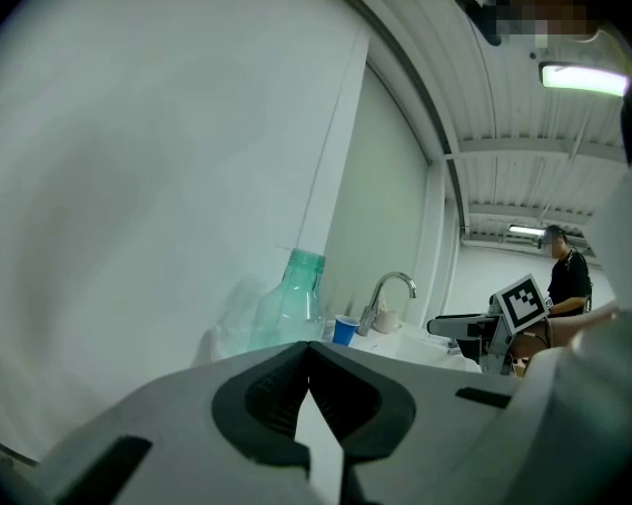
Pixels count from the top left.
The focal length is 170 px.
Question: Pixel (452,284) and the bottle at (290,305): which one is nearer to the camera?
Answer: bottle at (290,305)

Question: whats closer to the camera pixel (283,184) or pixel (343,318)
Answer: pixel (283,184)

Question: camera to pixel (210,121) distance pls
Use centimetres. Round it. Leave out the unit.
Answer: 25

